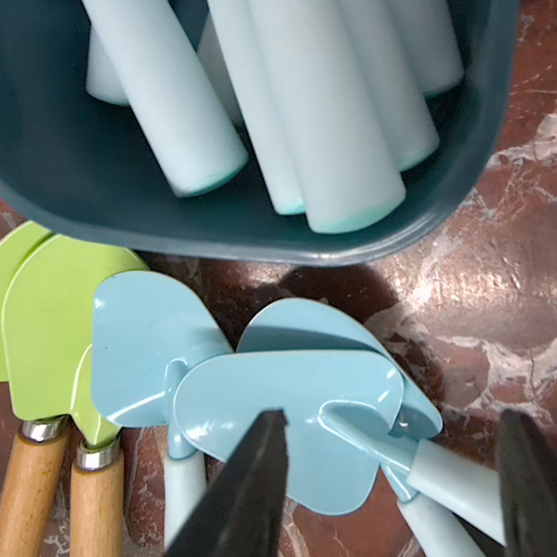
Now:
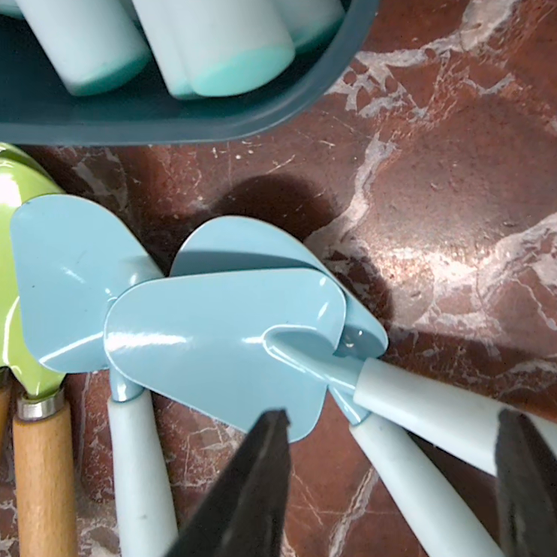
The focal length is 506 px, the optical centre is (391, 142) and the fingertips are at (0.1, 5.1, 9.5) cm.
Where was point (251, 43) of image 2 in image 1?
[373, 199]
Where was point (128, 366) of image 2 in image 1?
[191, 432]
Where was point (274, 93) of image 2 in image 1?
[378, 224]
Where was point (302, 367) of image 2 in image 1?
[357, 443]
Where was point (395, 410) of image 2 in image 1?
[446, 494]
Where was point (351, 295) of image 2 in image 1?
[408, 377]
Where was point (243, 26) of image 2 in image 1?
[367, 183]
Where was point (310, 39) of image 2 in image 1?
[409, 165]
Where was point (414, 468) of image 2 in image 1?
[460, 549]
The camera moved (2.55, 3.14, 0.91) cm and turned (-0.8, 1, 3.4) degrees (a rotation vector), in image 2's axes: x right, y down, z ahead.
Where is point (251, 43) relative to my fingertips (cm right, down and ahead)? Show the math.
Same point in image 1: (373, 199)
Lens distortion: small, but non-square pixels can throw off triangulation
Estimated depth: about 12.2 cm
Right of the camera: about -3.4 cm
Down from the camera: about -2.2 cm
From the fingertips = (right, down, depth) - fingertips = (-3.4, -2.2, 12.2) - (0.1, 5.1, 9.5) = (-3.5, -7.3, 2.7) cm
Between the fingers? no
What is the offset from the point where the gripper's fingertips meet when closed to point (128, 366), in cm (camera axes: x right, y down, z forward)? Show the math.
Same point in image 1: (191, 432)
Lens distortion: small
Corrected for the turn = (191, 432) rotated by (0.8, -1, -3.4) degrees = (200, 436)
Disparity in x = 200 - 128 = 72 px
Pixels from centre = 200 - 391 = -191 px
Depth = (focal length * move right - pixels from centre * move ahead) / disparity = (506 * 2.55 - (-191) * 0.91) / 72 = (1290.3 - (-173.81)) / 72 = 1464.11 / 72 = 20.3 cm
Right of the camera: about -10.6 cm
Down from the camera: about 8.4 cm
From the fingertips = (right, down, depth) - fingertips = (-10.6, 8.4, 20.3) - (0.1, 5.1, 9.5) = (-10.7, 3.3, 10.8) cm
Between the fingers? no
